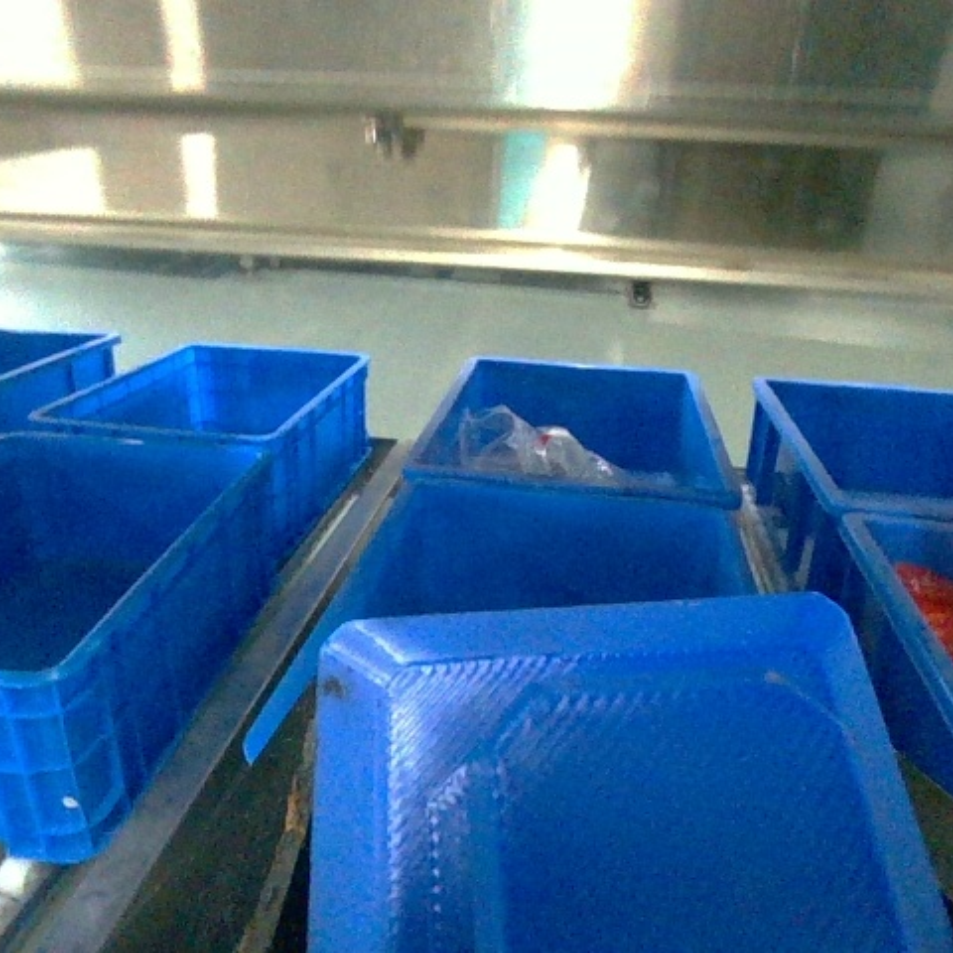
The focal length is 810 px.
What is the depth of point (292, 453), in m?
0.950
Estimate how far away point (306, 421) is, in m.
0.985
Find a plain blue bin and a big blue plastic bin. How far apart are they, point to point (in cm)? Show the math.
Plain blue bin: pixel (656, 775), depth ≈ 6.2 cm
Big blue plastic bin: pixel (203, 378), depth ≈ 128.4 cm
Difference in the image plane ≈ 49.9 cm
Depth difference = 128.4 - 6.2 = 122.2 cm
Total distance = √(difference in the image plane² + depth difference²) = √(49.9² + 122.2²) = 132.0 cm
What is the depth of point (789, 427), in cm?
98.5
